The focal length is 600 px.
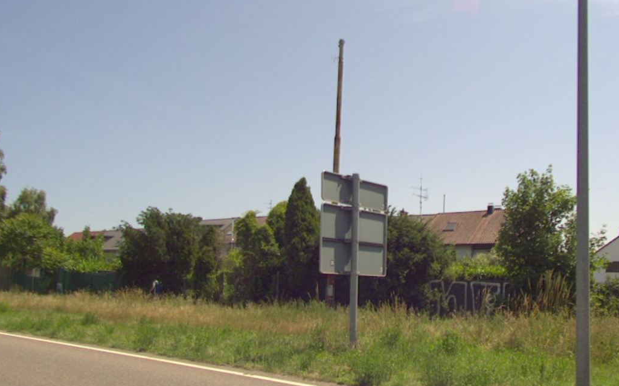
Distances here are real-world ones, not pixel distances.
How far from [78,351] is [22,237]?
3418 cm

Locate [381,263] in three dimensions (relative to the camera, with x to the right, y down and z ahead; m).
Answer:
(1.41, 1.34, 11.61)

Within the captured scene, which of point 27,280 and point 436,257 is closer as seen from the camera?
point 436,257

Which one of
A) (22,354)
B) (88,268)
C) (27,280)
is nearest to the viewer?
(22,354)

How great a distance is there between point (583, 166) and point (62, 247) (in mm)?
41309

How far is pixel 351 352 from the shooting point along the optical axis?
34.1 feet

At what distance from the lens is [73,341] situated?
13.0 meters

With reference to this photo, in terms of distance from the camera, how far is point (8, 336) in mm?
14587

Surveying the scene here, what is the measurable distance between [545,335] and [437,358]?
6.85ft

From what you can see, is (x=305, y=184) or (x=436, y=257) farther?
(x=305, y=184)

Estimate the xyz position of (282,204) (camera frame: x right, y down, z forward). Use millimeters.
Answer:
(-1244, 578, 28569)

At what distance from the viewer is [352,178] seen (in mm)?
11061

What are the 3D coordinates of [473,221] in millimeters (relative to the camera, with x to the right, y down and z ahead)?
(17026, 2909, 62037)

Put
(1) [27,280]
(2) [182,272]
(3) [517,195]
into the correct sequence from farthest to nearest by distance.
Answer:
(1) [27,280] → (2) [182,272] → (3) [517,195]

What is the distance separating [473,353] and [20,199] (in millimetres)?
51756

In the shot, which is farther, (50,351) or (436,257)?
(436,257)

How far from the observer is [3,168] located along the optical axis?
185 feet

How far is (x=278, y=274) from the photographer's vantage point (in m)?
24.5

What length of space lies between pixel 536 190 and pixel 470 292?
4010 millimetres

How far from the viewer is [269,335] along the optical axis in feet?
46.3

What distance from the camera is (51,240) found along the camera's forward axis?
48110mm

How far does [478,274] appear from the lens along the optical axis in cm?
2195

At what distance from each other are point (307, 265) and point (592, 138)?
55.9 feet
